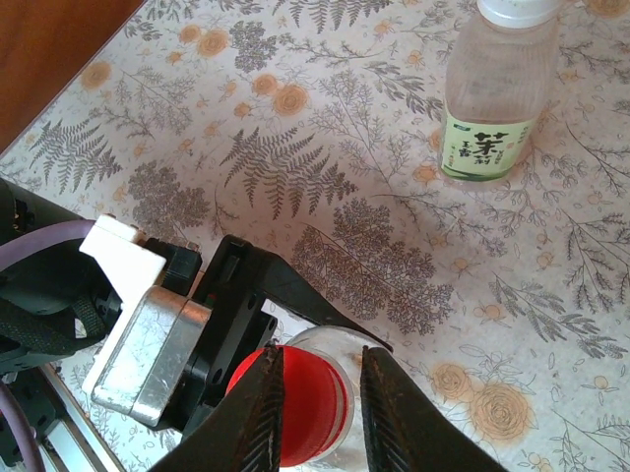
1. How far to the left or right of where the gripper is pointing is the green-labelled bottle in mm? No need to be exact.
101 mm to the right.
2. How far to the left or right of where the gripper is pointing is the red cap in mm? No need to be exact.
4 mm to the left.
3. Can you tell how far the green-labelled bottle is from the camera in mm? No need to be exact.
Approximately 223 mm.
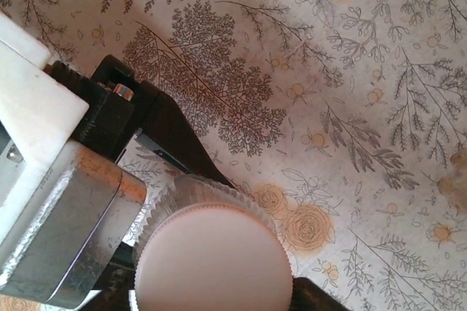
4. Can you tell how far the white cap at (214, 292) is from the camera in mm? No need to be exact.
Approximately 88 mm.
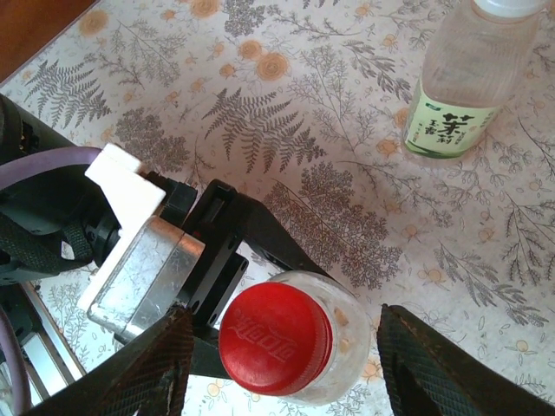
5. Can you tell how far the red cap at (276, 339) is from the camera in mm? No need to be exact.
Approximately 88 mm.
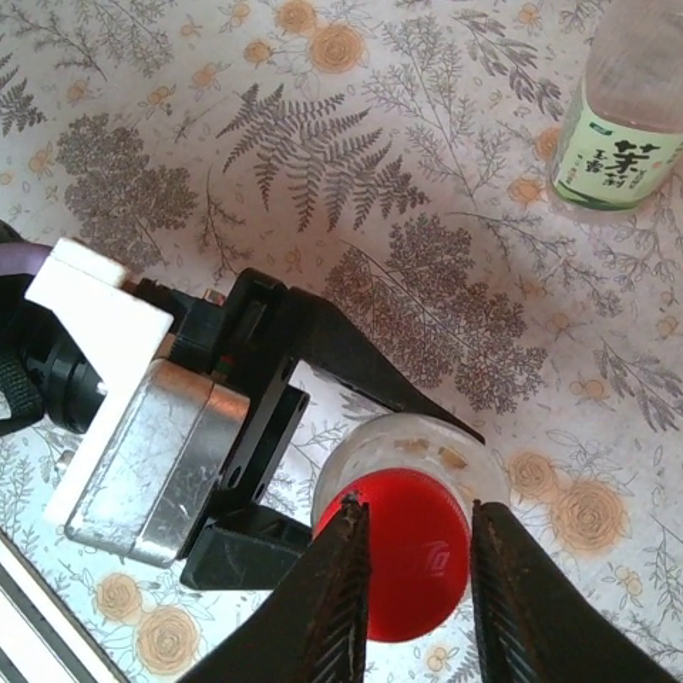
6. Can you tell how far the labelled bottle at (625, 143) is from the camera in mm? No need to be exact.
Approximately 263 mm.
